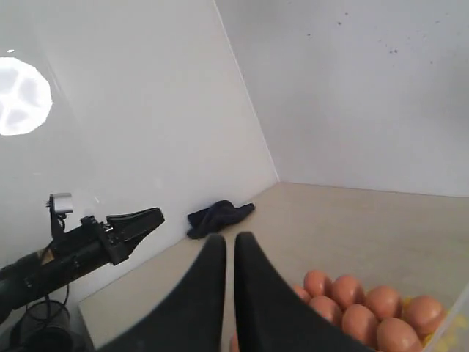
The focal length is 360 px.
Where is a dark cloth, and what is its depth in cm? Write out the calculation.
Position in the image: (219, 215)
Opposite edges: (189, 229), (247, 203)
Size in the image = sqrt((247 - 189)^2 + (229 - 203)^2) = 64 px
Actual size ≈ 19.3 cm
Distance = focal length * actual size / size in the image = 360 * 19.3 / 64 = 108.6 cm
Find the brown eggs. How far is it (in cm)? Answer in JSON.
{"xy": [366, 304], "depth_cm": 45.2}
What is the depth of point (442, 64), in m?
0.651
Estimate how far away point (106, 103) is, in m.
0.944
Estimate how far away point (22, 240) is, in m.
0.859
